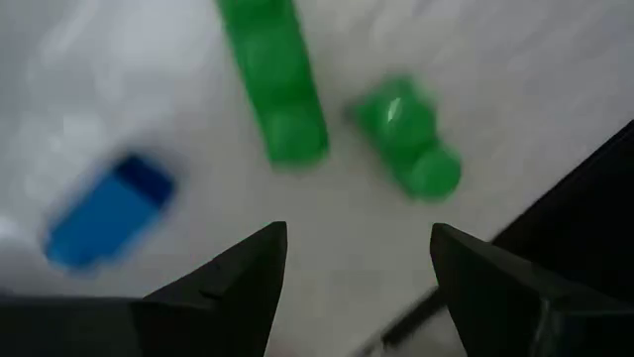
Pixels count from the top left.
Tell me which of the blue block @ (104, 212) and pixel (339, 269) is more distant from the lens. Answer in a sentence. -> That's pixel (339, 269).
i need the depth for the long green block @ (272, 83)
Answer in a sentence. -> I'd say 4.9 inches.
Find the depth of pixel (444, 58). Answer in a sentence. -> It's 6.7 inches away.
I'm checking: pixel (440, 228) further than 9 inches from the camera? Yes or no? -> no
I want to know how far pixel (91, 32) is from the camera. Tell me briefly. -> Maybe 5.3 inches.
Please report the distance between the lens and pixel (244, 159). Tell me briefly. -> Estimated at 6.7 inches.
Estimate the distance from the camera to pixel (102, 100). Answer in a sentence. -> I'd estimate 5.7 inches.
